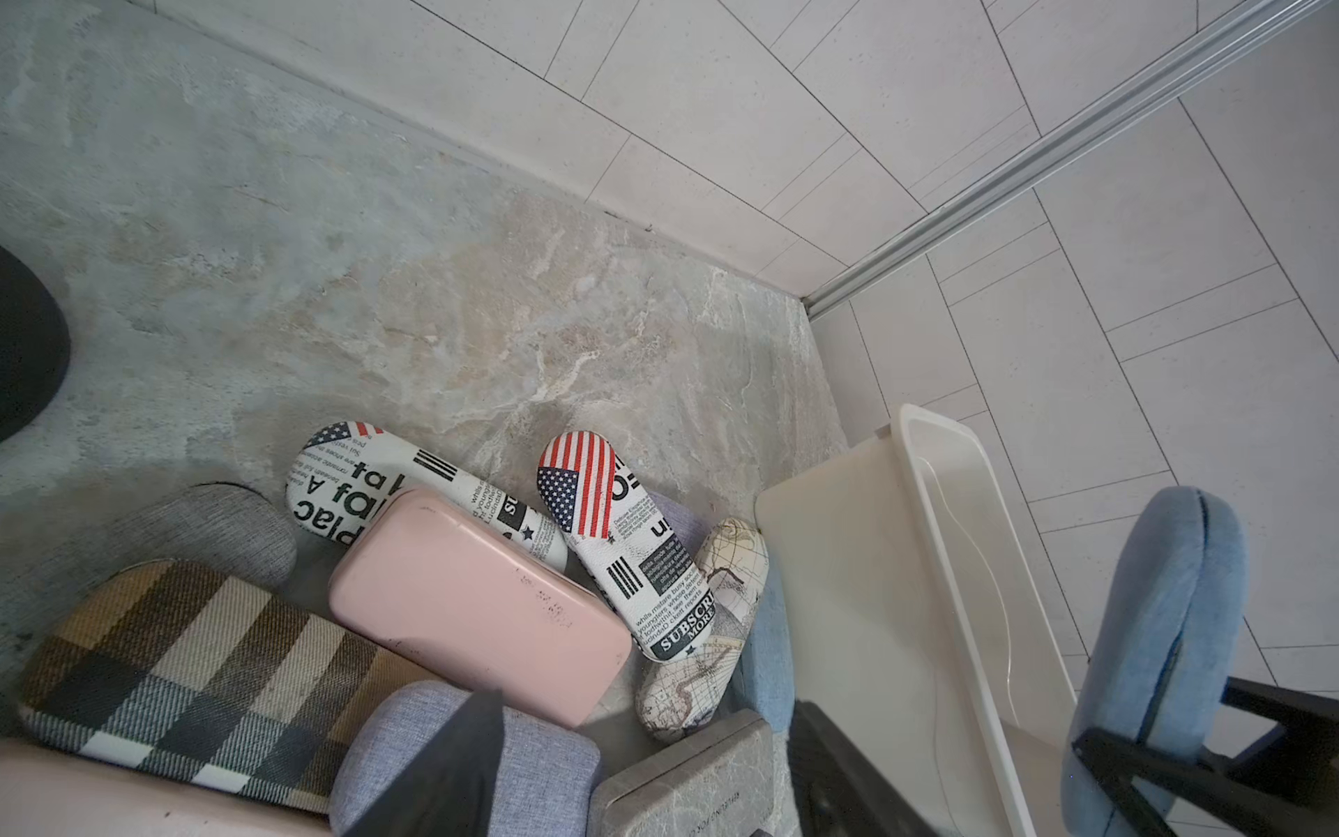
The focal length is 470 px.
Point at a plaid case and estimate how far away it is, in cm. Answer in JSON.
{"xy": [192, 681], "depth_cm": 16.3}
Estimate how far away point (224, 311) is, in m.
0.252
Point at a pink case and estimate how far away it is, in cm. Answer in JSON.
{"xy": [434, 588], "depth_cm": 23.2}
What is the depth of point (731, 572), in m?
0.352
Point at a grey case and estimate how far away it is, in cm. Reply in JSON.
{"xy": [699, 792], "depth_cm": 28.1}
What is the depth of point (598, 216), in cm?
47.7
